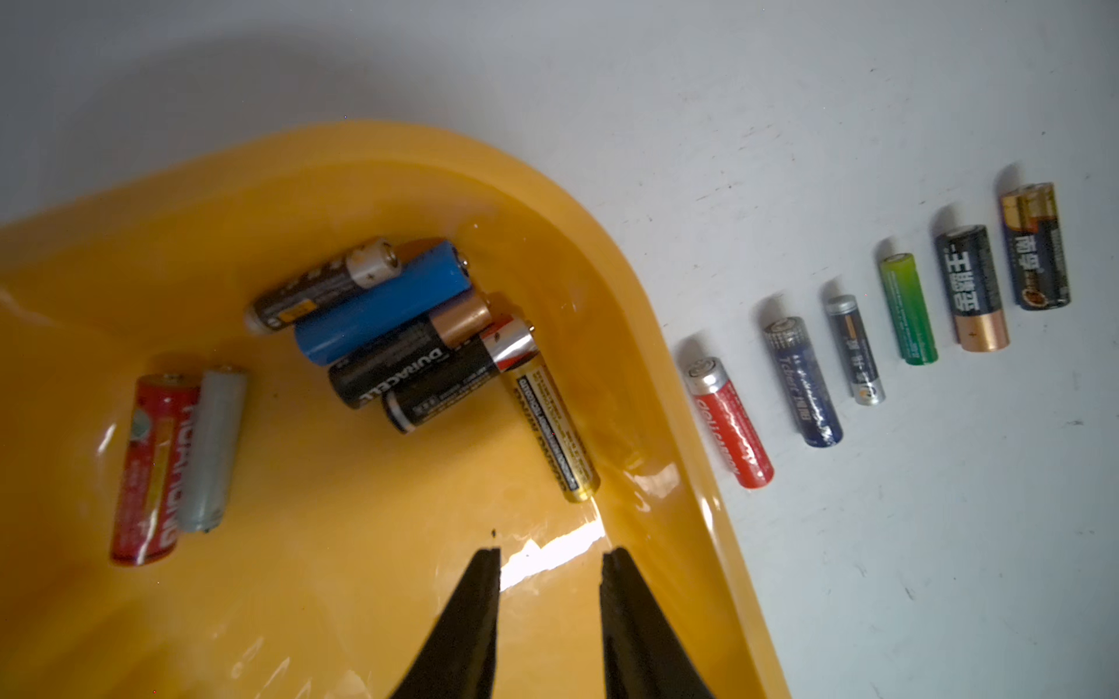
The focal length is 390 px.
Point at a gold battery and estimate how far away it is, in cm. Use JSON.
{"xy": [530, 382], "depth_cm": 12.3}
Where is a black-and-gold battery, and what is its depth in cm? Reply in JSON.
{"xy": [965, 256], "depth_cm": 15.7}
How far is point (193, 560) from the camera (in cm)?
11.7
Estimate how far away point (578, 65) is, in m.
0.129
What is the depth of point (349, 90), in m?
0.117
